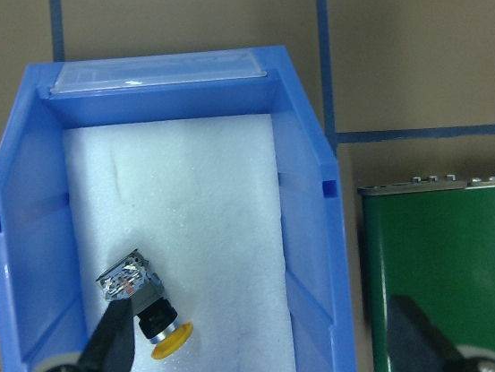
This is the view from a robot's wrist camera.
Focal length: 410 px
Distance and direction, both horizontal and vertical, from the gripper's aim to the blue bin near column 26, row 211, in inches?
Shift it 5.4 inches to the left and 0.5 inches up.
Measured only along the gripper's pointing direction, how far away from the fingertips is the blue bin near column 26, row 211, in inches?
Approximately 3.9 inches.
